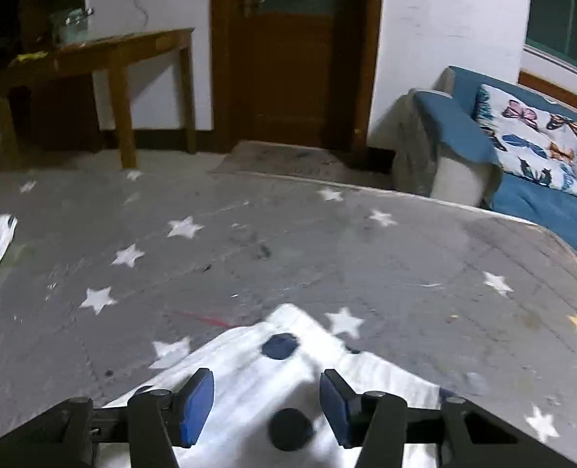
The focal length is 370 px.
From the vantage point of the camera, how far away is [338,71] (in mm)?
1930

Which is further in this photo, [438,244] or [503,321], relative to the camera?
[438,244]

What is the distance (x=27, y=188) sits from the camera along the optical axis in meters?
0.34

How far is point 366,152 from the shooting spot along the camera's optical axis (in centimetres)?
195.0

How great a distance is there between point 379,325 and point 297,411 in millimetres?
86

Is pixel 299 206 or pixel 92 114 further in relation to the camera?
pixel 92 114

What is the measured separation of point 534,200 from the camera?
1.15 meters

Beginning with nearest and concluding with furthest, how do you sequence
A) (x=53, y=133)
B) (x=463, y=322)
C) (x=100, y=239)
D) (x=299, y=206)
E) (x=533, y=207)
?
(x=463, y=322) → (x=100, y=239) → (x=299, y=206) → (x=533, y=207) → (x=53, y=133)

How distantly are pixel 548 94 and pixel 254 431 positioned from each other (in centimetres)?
252.7

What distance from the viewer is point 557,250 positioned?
29.1 cm

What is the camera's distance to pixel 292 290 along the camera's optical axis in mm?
222

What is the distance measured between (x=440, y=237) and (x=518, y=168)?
1389 millimetres

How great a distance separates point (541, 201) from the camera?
45.67 inches

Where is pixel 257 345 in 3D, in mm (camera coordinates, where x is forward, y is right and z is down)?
(174, -15, 55)

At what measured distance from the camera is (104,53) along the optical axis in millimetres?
1104

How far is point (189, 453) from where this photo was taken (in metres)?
0.11

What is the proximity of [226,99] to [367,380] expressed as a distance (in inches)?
78.89

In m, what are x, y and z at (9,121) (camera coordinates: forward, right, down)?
(1.296, -1.286, -0.597)

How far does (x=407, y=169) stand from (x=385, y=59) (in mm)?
677

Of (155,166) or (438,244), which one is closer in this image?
(438,244)

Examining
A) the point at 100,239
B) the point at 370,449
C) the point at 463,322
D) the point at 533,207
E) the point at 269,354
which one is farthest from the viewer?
the point at 533,207

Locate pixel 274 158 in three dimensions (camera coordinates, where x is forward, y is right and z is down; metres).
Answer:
(2.042, -0.074, -0.432)

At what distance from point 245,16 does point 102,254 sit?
2.03 m
